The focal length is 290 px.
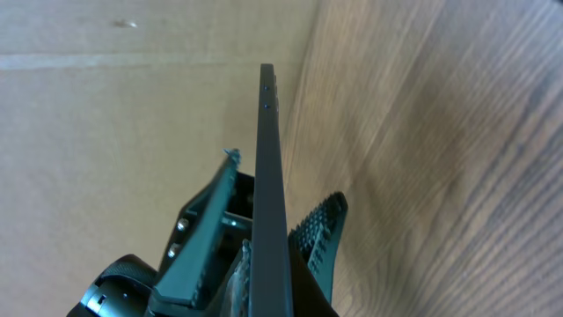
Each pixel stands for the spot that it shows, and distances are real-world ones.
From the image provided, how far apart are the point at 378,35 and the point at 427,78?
0.243 feet

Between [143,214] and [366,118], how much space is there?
1.295ft

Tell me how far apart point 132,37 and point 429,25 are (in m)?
0.293

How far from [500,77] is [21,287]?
710 mm

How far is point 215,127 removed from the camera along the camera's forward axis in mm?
432

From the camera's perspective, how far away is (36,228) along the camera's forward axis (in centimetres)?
40.7

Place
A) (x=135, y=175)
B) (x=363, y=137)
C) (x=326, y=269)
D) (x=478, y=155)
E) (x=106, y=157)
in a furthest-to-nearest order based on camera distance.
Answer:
(x=135, y=175) > (x=106, y=157) > (x=363, y=137) > (x=478, y=155) > (x=326, y=269)

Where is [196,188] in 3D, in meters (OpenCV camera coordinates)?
(-0.146, 0.056, 0.505)

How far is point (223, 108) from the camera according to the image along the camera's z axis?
416mm

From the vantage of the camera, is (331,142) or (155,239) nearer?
(331,142)

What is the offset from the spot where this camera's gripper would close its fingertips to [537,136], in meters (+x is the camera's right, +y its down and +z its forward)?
(0.187, -0.050, 0.110)

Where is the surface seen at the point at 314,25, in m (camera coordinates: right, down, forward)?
(0.048, -0.178, 0.385)

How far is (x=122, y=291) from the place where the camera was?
0.220 metres

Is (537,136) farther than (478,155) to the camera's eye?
No

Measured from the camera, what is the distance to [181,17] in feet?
1.011

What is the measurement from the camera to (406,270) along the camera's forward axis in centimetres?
33.6

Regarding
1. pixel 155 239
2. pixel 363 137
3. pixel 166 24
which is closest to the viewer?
pixel 166 24

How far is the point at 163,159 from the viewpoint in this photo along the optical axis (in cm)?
42.8

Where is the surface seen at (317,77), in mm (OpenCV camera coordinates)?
(54, -113, 404)

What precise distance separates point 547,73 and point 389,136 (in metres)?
0.142

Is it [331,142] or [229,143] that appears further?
[229,143]

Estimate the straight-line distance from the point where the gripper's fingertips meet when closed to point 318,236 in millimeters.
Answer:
82

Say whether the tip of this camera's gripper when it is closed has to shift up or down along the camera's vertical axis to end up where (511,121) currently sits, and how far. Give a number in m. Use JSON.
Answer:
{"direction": "up", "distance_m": 0.062}

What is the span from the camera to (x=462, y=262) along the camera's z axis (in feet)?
0.901

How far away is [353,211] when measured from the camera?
399 millimetres

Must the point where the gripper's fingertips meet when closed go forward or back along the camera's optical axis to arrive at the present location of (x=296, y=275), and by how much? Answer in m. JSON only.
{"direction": "back", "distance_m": 0.023}

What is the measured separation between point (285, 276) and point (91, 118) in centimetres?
35.7
